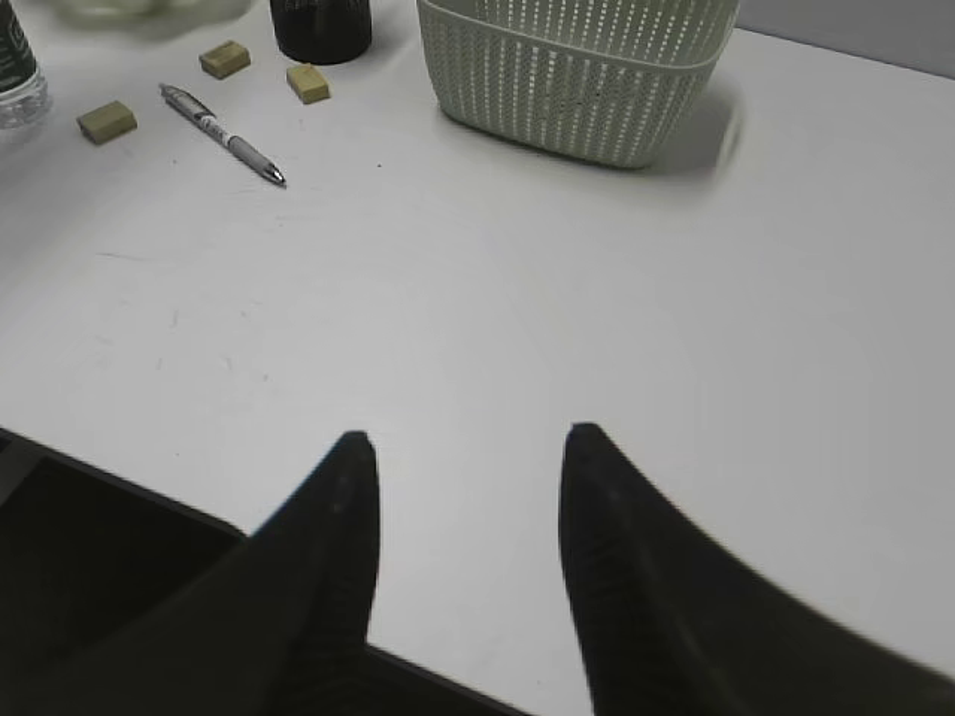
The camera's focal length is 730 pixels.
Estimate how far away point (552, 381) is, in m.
0.405
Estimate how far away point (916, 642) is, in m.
0.326
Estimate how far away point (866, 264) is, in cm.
46.6
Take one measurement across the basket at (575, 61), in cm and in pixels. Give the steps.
True size: about 18.8 cm
Edges: (431, 85), (706, 85)
Size in the image = 706 - 431 = 275 px
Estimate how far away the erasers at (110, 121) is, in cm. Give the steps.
True size: about 3.6 cm
Edges: (82, 134), (131, 112)
Size in the image = sqrt((131 - 82)^2 + (134 - 112)^2) = 54 px
Depth = focal length * true size / size in the image = 730 * 3.6 / 54 = 48.7 cm
